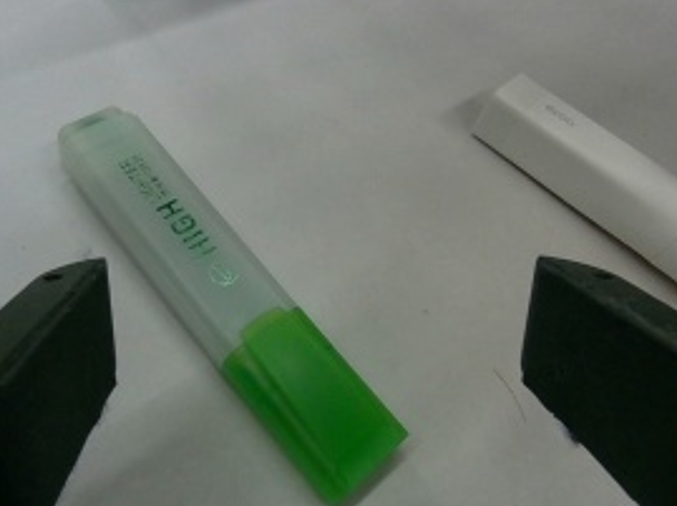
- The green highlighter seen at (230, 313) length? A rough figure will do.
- About 119 millimetres.
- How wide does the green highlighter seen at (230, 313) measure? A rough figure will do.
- About 24 millimetres.
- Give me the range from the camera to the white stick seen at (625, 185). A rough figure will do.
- About 164 millimetres.
